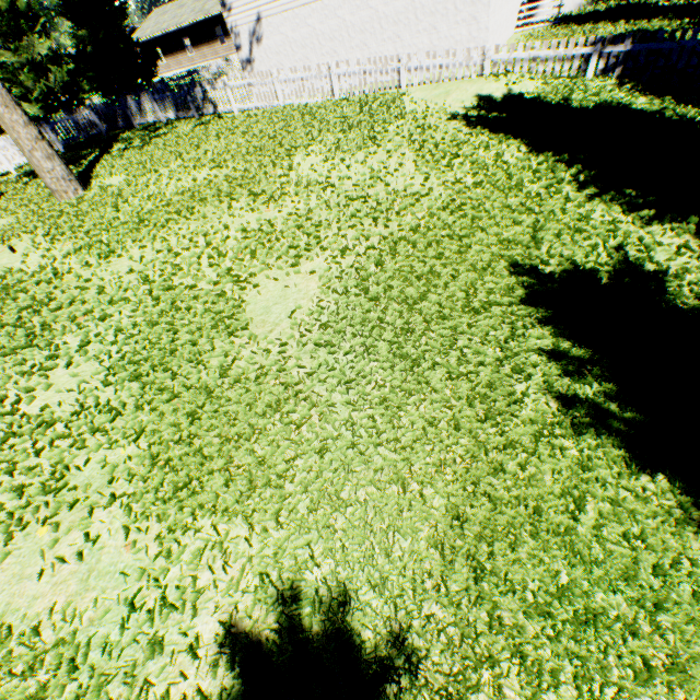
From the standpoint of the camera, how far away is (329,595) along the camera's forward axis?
250 centimetres

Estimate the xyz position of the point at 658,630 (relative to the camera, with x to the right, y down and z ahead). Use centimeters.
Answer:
(192, 175, 218)

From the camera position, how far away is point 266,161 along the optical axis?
881 centimetres

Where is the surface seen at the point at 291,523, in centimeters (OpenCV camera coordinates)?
(-47, 141, 284)

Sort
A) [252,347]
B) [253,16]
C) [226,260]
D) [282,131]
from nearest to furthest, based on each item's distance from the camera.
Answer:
[252,347], [226,260], [282,131], [253,16]

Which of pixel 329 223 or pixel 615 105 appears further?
pixel 615 105

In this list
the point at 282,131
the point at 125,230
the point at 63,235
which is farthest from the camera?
the point at 282,131

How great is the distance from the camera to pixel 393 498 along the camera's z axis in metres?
2.81

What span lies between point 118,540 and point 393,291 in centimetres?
378

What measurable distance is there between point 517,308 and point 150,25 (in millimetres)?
57665

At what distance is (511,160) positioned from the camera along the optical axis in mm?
6730

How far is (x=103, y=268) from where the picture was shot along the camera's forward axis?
632cm

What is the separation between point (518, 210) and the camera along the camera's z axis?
218 inches

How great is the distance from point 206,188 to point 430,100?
676 centimetres

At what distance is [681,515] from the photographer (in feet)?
8.44

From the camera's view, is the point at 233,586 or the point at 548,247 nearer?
the point at 233,586

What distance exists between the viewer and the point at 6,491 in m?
3.33

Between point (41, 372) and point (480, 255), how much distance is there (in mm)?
5970

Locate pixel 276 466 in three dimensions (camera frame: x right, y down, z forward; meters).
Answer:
(-0.66, 1.04, 3.13)

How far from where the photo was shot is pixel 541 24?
14.4 meters

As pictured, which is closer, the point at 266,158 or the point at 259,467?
the point at 259,467

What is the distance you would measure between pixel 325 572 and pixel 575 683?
1.63 metres

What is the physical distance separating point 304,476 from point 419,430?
1.11 metres
